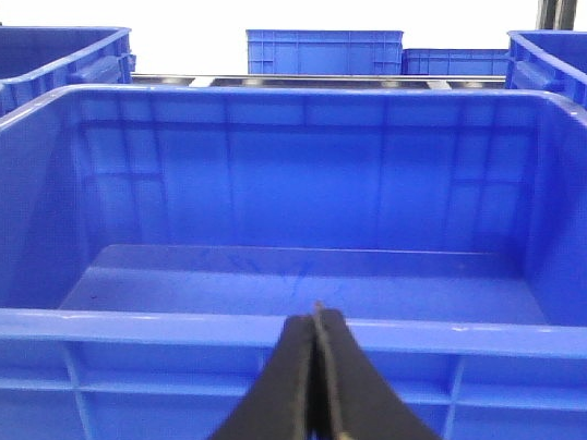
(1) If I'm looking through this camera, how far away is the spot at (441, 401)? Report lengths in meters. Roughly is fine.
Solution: approx. 0.20 m
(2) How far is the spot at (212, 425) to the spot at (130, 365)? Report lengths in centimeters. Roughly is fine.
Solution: approx. 4 cm
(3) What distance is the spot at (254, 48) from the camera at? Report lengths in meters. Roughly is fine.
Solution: approx. 1.49 m
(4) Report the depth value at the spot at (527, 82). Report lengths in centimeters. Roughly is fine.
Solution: approx. 64 cm
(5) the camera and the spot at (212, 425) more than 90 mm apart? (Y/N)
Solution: Y
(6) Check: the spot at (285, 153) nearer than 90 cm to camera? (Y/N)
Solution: Y
